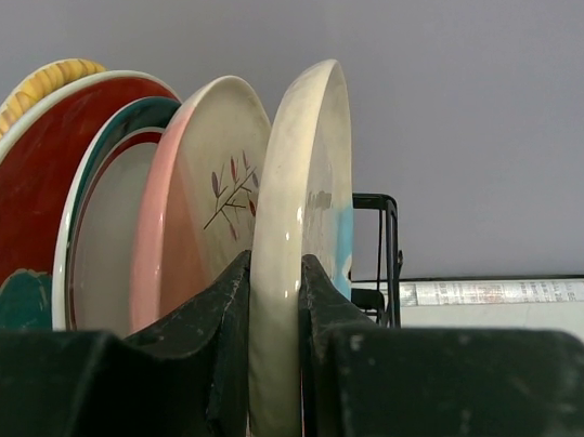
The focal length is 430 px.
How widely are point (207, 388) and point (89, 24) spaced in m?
0.30

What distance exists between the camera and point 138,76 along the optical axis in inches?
8.40

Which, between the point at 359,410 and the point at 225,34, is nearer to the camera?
the point at 359,410

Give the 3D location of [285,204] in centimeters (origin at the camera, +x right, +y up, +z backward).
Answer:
(-0.2, 0.4, -11.9)

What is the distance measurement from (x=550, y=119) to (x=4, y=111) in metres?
0.37

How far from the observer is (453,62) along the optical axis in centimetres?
30.2

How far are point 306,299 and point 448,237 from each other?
16.55 inches

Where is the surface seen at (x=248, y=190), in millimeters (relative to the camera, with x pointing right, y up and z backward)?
(-25, 16, -251)

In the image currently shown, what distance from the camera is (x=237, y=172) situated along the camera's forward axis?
23.7cm

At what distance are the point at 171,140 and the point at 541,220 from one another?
0.42m

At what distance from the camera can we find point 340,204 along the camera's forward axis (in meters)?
0.27

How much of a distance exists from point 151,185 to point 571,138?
352 millimetres

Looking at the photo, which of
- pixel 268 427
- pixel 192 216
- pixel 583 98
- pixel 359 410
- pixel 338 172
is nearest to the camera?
pixel 359 410

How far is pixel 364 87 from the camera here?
1.062 feet

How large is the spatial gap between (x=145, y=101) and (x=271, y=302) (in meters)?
0.15

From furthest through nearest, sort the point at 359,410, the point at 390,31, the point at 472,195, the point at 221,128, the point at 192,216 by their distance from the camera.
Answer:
the point at 472,195 → the point at 390,31 → the point at 221,128 → the point at 192,216 → the point at 359,410

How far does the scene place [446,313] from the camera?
20.50 inches

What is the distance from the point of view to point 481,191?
41.5cm

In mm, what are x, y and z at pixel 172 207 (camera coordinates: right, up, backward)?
(-45, 4, -162)

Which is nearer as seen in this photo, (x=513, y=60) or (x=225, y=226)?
(x=225, y=226)

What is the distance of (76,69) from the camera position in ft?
0.64

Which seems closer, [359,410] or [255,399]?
[359,410]

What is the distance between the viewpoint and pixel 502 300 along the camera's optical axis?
524 mm
